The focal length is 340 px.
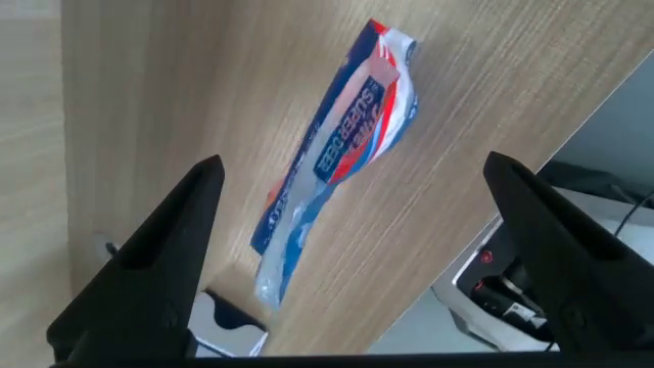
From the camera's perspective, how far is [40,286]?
1.788ft

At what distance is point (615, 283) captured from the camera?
67 mm

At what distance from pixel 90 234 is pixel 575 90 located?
0.63 m

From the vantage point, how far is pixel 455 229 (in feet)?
0.95

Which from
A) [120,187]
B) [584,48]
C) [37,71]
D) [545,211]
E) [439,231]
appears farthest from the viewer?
[120,187]

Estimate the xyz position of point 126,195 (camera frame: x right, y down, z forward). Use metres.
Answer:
(-0.268, 0.019, 0.443)

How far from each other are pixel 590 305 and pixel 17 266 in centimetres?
66.5

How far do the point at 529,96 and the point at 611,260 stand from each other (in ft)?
0.64

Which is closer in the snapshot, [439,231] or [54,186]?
[439,231]

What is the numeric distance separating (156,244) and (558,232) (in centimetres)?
9.9

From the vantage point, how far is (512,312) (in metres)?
0.92

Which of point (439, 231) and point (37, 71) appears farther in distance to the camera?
point (37, 71)

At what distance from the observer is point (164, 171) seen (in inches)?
15.64

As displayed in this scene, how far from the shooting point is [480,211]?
27.5 centimetres

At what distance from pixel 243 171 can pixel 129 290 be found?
287mm

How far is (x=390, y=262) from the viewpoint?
0.33 m

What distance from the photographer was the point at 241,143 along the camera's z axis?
0.34m

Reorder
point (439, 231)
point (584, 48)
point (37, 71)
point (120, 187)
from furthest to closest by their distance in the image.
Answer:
point (120, 187)
point (37, 71)
point (439, 231)
point (584, 48)

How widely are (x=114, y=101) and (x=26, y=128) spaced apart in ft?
0.35

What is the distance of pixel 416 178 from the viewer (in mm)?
284

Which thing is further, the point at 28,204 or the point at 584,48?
the point at 28,204

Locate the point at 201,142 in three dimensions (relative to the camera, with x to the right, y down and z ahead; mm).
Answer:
(-134, -42, 358)

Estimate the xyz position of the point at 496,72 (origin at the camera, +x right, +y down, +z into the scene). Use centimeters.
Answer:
(12.0, -7.7, 23.5)
